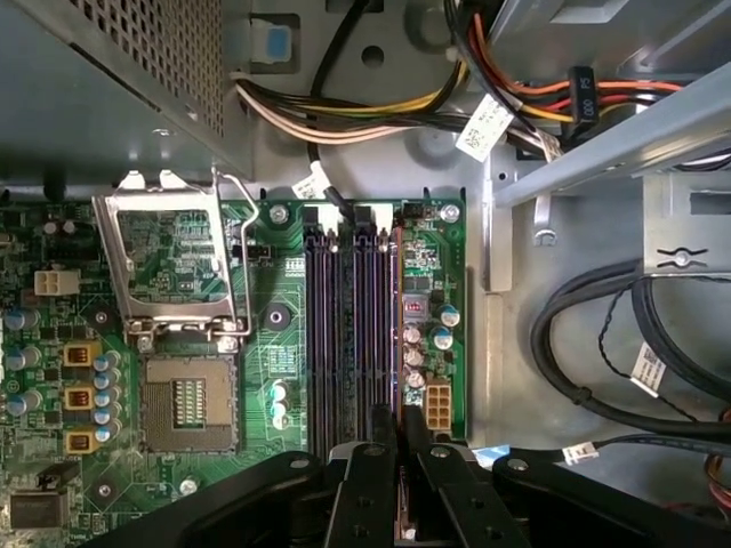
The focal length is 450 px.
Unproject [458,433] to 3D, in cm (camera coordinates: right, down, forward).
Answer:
(3.9, 6.6, 19.2)

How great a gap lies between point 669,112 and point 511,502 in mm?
87

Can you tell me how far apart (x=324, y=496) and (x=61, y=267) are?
15.6 cm

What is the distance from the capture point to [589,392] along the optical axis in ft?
0.63

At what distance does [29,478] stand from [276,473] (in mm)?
162

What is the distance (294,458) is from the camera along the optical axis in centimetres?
10.7

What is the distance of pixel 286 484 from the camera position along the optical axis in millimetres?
96

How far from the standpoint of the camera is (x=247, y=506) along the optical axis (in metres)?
0.09

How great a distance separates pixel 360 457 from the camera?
114 millimetres

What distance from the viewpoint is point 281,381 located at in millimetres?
192

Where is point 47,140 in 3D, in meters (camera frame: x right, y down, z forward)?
(-0.093, -0.040, 0.130)

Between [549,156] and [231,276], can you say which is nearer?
[549,156]

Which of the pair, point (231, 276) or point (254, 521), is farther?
point (231, 276)

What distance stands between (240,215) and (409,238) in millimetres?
71

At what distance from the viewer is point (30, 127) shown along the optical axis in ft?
0.39

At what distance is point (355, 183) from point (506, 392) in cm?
11.7

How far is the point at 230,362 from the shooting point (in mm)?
190

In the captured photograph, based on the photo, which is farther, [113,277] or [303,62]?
[303,62]

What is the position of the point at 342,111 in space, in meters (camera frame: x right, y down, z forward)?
(-0.010, -0.070, 0.188)

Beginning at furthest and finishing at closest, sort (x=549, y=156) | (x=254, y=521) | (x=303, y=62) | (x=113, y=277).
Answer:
(x=303, y=62), (x=113, y=277), (x=549, y=156), (x=254, y=521)

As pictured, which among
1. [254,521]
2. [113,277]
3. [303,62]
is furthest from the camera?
[303,62]

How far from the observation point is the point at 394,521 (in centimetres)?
8.7

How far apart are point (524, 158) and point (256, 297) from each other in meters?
0.13
